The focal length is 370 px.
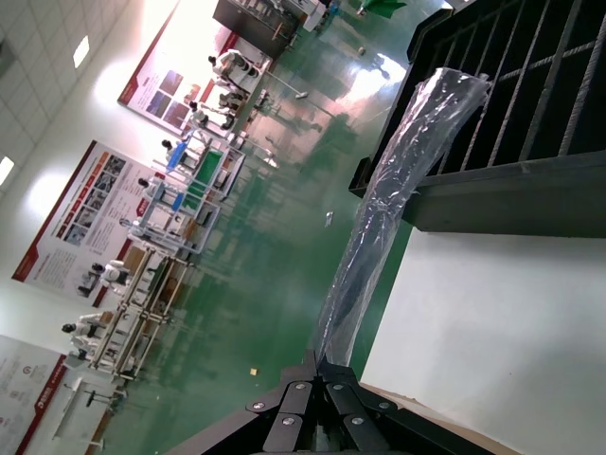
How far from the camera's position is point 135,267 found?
20.248 ft

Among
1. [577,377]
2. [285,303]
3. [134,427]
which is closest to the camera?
[577,377]

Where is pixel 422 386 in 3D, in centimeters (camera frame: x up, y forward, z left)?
(-22.1, 50.8, -16.8)

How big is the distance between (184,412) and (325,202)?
250.5 cm

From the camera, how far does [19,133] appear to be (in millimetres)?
5728

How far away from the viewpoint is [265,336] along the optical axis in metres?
2.918

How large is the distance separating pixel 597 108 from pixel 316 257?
2501 millimetres

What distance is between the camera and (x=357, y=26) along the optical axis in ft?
15.201

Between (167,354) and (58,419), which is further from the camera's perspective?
(58,419)

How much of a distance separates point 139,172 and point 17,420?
443.8 centimetres

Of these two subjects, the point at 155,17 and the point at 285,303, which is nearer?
the point at 285,303

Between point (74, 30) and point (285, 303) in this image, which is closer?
point (285, 303)

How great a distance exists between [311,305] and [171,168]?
4427 millimetres

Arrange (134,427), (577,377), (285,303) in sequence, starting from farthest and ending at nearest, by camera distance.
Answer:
(134,427) > (285,303) > (577,377)

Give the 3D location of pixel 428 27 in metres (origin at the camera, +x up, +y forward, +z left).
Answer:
(0.333, 0.618, -0.215)

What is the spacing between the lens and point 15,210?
612.2cm

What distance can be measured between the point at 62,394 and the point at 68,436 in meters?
0.671

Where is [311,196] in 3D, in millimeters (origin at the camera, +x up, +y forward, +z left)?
(270, 3476, -98)

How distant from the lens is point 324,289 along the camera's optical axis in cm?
249.9

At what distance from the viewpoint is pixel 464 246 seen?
0.555 metres

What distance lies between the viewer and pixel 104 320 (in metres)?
6.028

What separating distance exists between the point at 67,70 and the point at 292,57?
3.842 meters

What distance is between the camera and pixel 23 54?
498.7 cm
